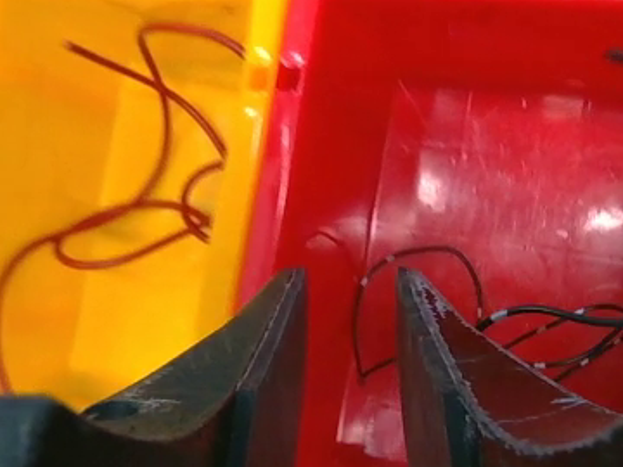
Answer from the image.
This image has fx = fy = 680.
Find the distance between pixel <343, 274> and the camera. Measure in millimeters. 234 millimeters
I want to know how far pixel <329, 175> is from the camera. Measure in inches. 8.3 inches
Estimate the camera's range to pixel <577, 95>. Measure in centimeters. 21.8 centimeters
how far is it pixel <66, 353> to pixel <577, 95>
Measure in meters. 0.220 meters
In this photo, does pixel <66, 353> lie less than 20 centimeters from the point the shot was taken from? No
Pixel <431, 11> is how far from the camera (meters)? 0.181 meters
